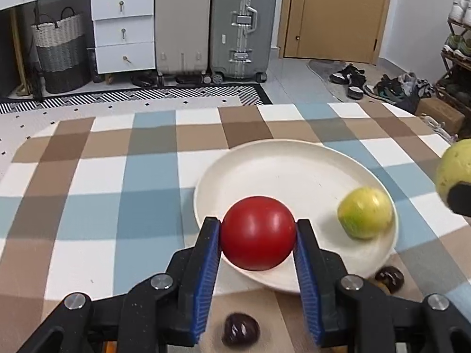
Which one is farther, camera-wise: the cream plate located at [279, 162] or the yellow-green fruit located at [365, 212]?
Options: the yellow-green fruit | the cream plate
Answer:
the cream plate
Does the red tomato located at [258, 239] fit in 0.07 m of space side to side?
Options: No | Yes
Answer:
Yes
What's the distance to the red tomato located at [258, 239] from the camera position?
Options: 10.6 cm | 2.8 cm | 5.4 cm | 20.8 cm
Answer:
10.6 cm
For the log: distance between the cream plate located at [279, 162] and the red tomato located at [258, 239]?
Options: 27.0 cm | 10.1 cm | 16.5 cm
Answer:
27.0 cm
